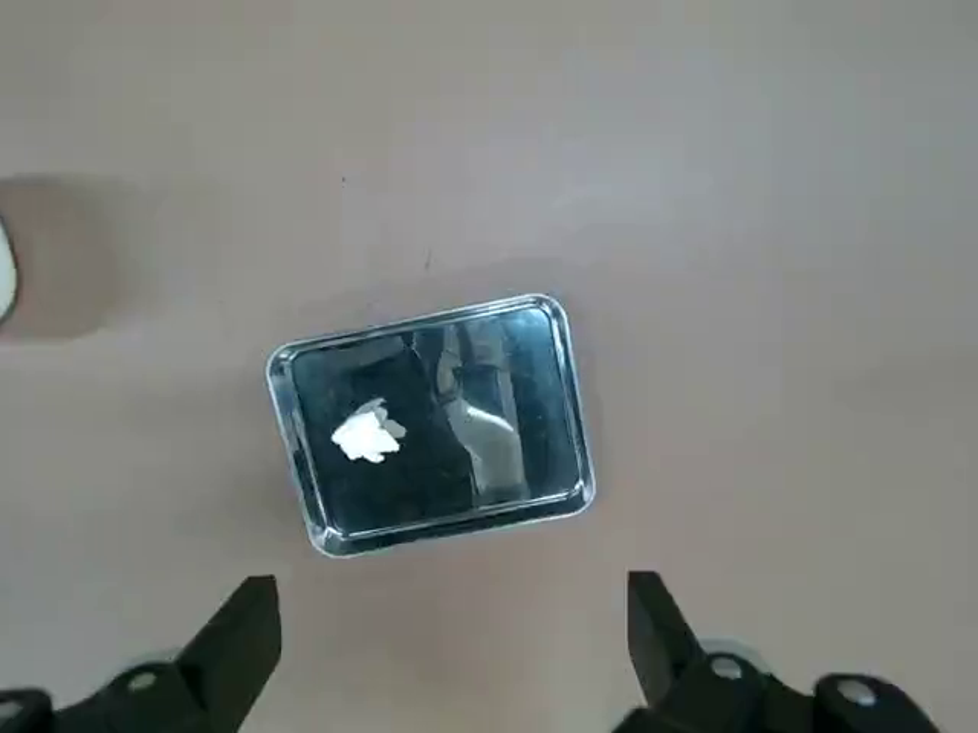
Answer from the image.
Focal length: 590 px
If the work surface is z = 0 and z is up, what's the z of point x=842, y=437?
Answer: 0.0 cm.
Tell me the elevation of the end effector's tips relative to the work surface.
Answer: 37.8 cm.
